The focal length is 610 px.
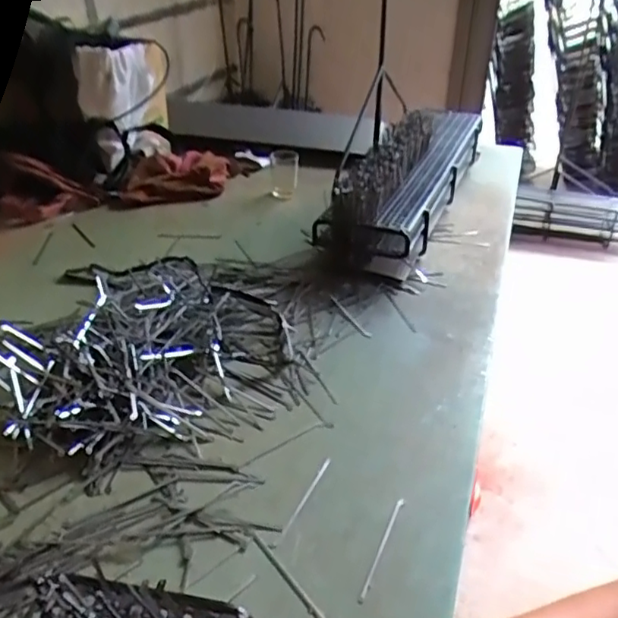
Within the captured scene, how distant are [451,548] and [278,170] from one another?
880 mm

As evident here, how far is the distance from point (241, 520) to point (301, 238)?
0.60 m

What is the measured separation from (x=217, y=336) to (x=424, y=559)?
35.7 centimetres

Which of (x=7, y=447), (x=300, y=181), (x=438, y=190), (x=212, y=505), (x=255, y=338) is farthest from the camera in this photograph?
(x=300, y=181)

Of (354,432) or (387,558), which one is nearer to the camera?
(387,558)

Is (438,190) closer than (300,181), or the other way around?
(438,190)

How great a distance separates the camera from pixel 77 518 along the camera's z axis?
1.833ft

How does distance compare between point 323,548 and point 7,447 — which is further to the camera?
point 7,447

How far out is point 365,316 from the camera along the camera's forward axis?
0.83 meters

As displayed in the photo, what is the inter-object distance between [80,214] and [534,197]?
2123 millimetres

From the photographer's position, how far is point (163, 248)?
1024 mm

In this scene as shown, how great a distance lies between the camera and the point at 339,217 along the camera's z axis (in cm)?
94.3

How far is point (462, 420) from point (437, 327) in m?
0.18

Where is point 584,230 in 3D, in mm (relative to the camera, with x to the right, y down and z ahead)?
(1125, -320, 2468)

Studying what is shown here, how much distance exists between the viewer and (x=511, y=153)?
1.31 meters

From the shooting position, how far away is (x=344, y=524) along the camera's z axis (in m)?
0.55

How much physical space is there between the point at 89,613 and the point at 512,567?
1072 millimetres

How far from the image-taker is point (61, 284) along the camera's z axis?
0.92 metres

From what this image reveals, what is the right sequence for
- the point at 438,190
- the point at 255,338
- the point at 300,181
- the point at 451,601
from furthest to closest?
the point at 300,181, the point at 438,190, the point at 255,338, the point at 451,601

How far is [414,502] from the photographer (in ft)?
1.89

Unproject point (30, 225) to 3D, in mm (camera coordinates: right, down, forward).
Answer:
(-489, -146, 1064)

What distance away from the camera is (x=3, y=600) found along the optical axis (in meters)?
0.48

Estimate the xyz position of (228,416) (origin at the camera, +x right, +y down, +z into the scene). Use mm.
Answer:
(-89, 118, 666)
